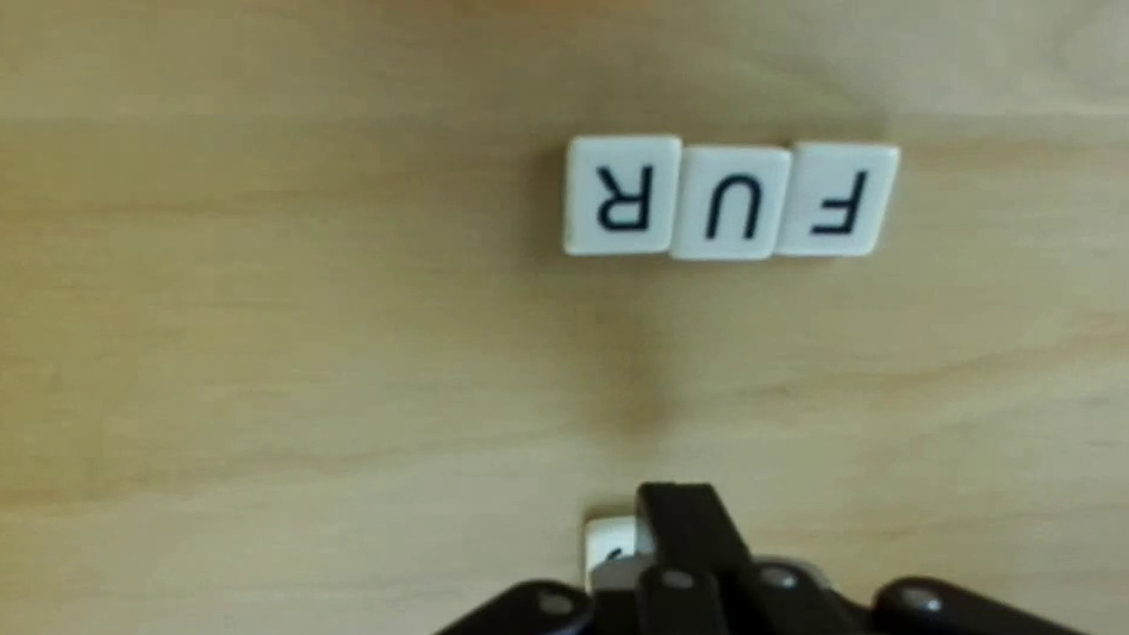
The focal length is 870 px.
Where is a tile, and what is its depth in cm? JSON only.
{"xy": [622, 168], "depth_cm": 14.3}
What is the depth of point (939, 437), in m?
0.187
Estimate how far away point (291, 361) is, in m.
0.159
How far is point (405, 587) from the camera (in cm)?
19.1
